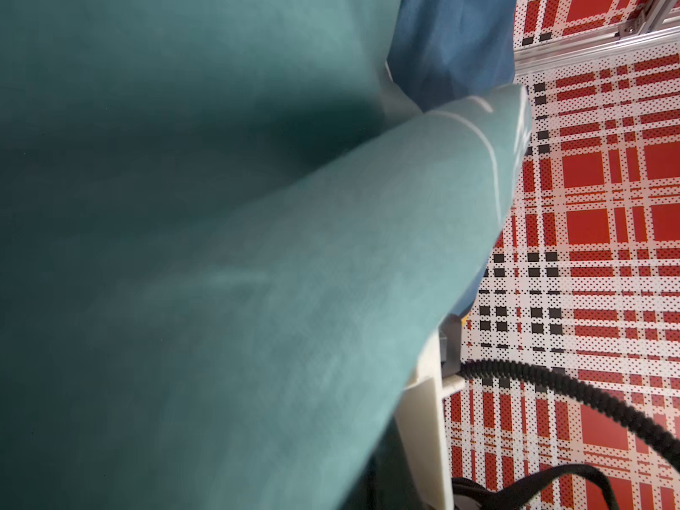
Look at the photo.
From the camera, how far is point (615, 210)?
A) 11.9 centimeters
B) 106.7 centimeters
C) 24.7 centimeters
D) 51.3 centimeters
D
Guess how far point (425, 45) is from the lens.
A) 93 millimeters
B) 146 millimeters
B
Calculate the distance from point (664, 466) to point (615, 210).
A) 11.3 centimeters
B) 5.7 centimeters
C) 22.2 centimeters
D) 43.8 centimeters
D
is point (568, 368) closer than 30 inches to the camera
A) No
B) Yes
B
